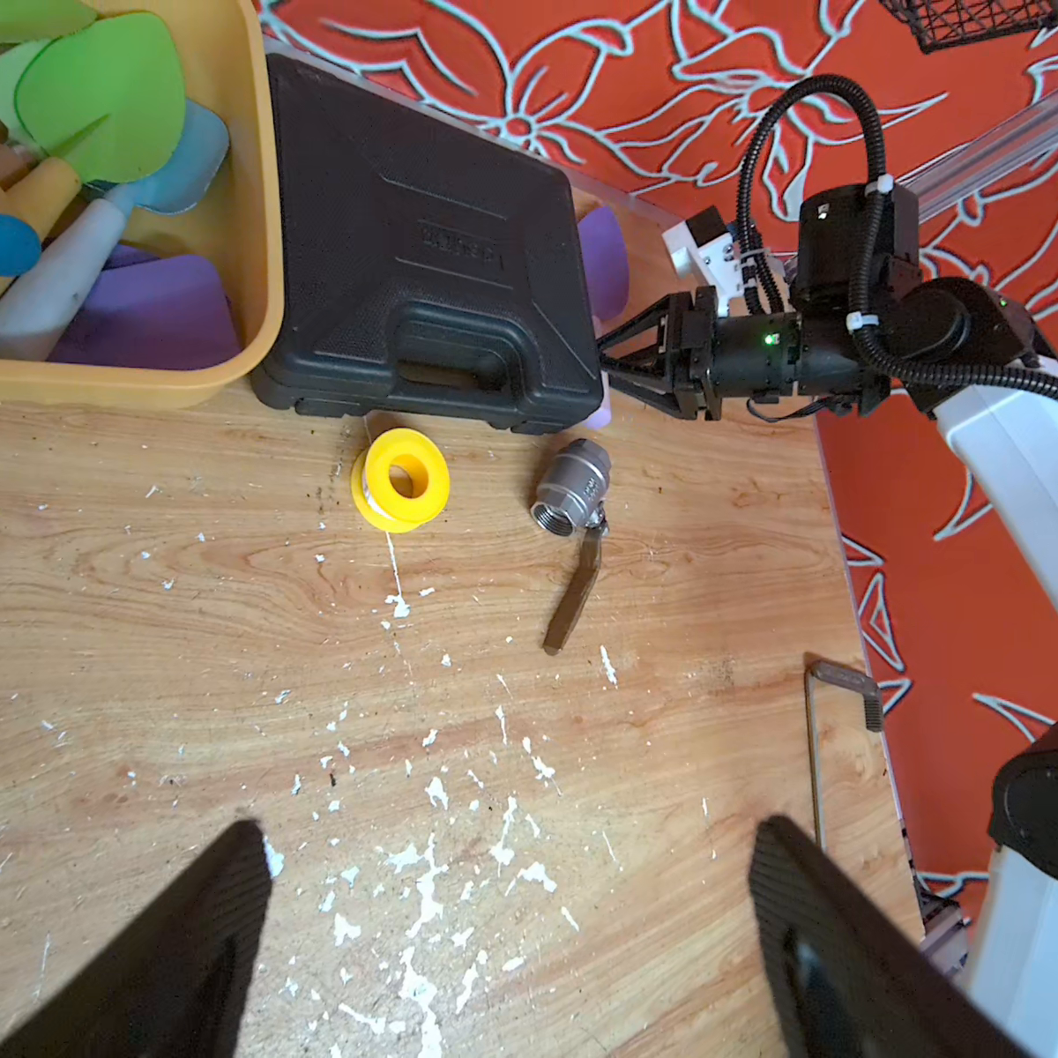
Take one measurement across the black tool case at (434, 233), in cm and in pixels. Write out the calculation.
Actual size ~ 18.9 cm
Edge pixels: (424, 413), (441, 120)
Apparent size = sqrt((441 - 424)**2 + (413 - 120)**2) = 293 px
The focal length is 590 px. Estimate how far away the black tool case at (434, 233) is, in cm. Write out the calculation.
Distance = focal length * actual size / apparent size = 590 * 18.9 / 293 = 38.1 cm
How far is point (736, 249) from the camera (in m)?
0.447
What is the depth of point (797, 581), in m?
0.617
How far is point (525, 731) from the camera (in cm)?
40.3
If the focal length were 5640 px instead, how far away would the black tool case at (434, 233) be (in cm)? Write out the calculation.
Distance = focal length * actual size / apparent size = 5640 * 18.9 / 293 = 363.8 cm
